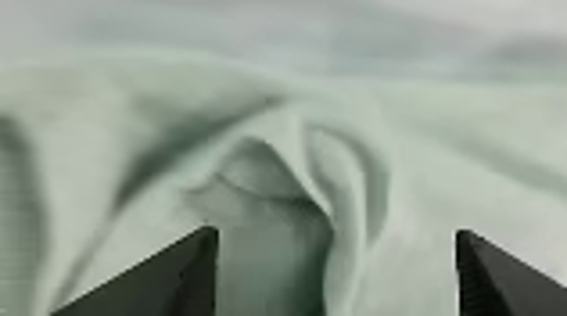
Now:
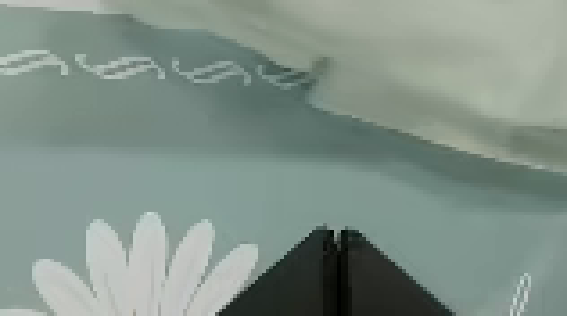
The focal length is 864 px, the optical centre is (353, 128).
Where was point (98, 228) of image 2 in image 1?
out of view
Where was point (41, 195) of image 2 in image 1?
out of view
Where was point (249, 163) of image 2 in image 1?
out of view
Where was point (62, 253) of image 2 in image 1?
out of view
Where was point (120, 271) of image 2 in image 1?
out of view
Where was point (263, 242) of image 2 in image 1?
out of view
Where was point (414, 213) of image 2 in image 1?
out of view
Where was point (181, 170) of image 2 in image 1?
out of view
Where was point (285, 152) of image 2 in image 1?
out of view
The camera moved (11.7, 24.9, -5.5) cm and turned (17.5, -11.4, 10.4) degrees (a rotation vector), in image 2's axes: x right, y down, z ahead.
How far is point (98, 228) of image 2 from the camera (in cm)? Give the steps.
Match in image 1: out of view, so can't triangulate
Depth by eye ≈ 30.7 cm
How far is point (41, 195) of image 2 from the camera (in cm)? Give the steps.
Match in image 1: out of view, so can't triangulate
Depth by eye ≈ 29.6 cm
